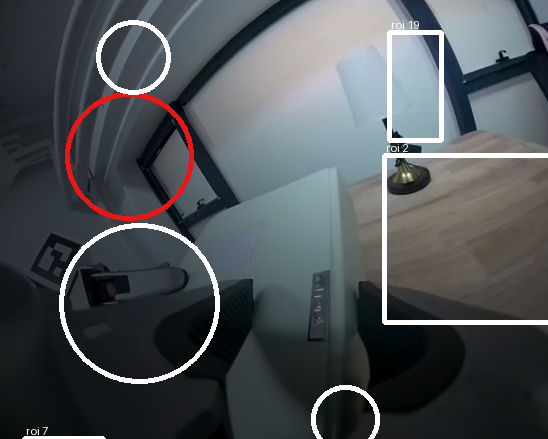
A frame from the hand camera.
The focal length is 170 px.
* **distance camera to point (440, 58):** 36.6 centimetres
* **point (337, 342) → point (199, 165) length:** 144.5 centimetres
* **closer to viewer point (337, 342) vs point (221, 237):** point (337, 342)
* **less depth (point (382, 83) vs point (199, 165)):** point (382, 83)
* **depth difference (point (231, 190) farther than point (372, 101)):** 109.9 centimetres
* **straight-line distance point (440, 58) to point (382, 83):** 71.5 centimetres
